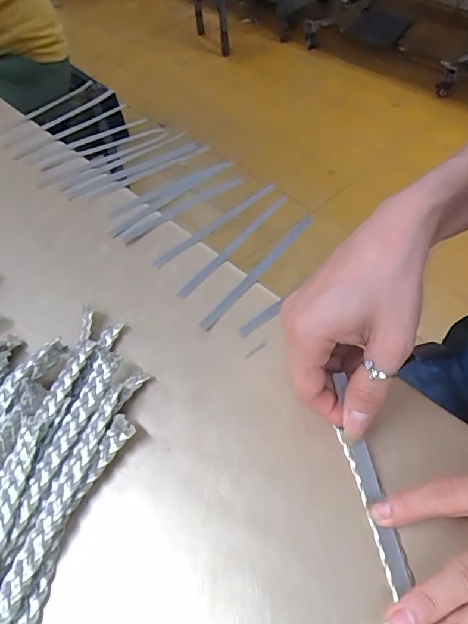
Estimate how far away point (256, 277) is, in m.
0.348
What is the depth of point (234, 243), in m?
0.369
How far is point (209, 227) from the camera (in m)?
0.385
